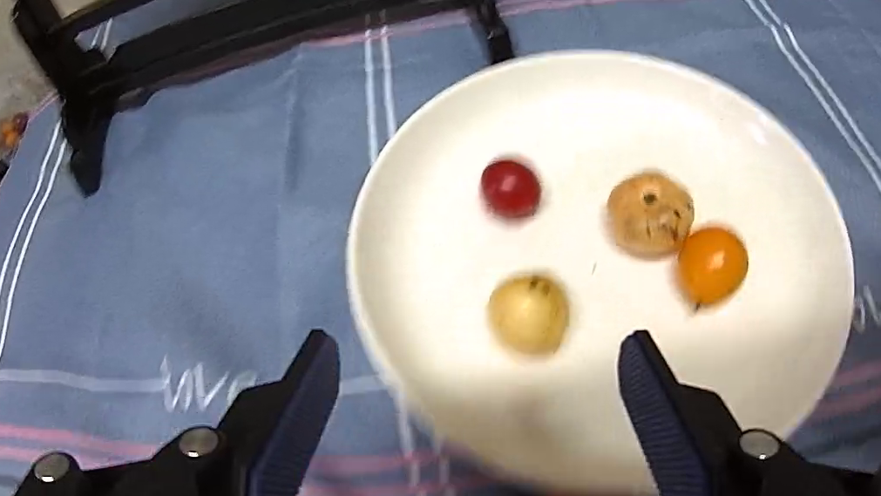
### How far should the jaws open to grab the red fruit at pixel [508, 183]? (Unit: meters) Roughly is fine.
I'd put it at 0.03m.

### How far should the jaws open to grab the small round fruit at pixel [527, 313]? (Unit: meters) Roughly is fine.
I'd put it at 0.03m.

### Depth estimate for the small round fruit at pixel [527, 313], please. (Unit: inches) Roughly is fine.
Approximately 9in.

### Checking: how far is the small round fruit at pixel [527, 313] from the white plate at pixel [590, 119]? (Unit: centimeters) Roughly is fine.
Approximately 15cm.

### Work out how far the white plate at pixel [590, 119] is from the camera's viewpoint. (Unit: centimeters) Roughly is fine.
It's roughly 32cm from the lens.

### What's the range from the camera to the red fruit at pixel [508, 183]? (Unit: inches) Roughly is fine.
It's roughly 11in from the lens.

